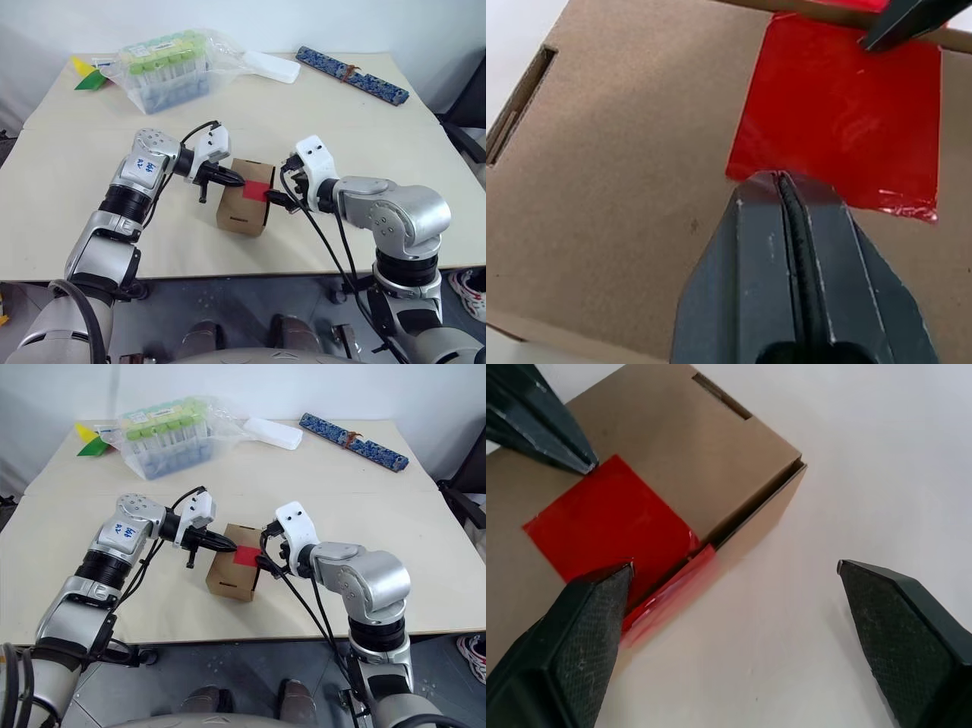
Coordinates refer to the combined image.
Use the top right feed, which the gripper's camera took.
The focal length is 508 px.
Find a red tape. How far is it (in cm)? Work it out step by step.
Position in the image: (847, 114)
Endpoints: (749, 94), (937, 134)
Apparent span = √((937 − 749)² + (134 − 94)²) = 192 px
Physical span ≈ 4.3 cm
Distance = focal length × physical span / apparent span = 508 × 4.3 / 192 = 11.4 cm
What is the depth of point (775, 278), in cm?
6.2
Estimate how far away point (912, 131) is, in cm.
11.2
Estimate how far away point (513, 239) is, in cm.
9.5
